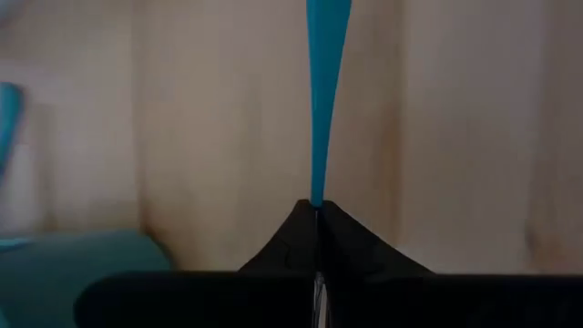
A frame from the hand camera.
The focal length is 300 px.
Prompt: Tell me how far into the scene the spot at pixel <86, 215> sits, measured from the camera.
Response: Roughly 17.6 centimetres from the viewpoint.

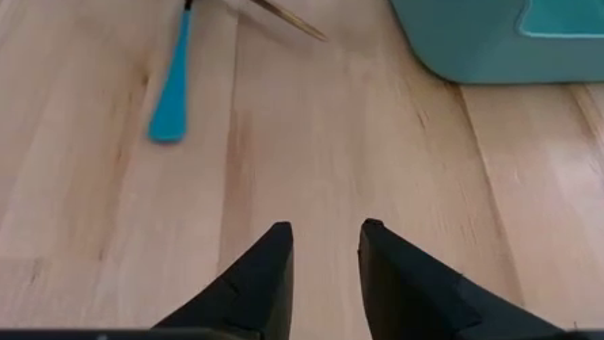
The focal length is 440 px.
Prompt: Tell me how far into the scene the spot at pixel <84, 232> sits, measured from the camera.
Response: Roughly 18.4 centimetres from the viewpoint.

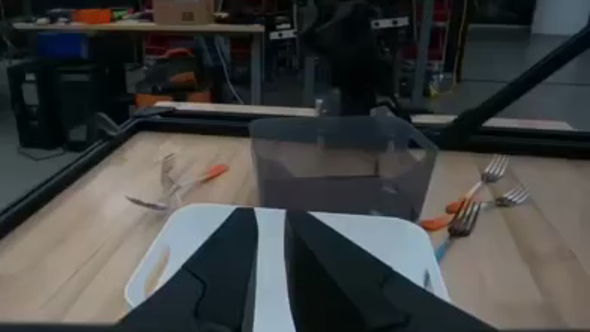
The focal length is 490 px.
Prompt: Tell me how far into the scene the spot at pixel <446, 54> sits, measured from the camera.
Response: Roughly 392.4 centimetres from the viewpoint.

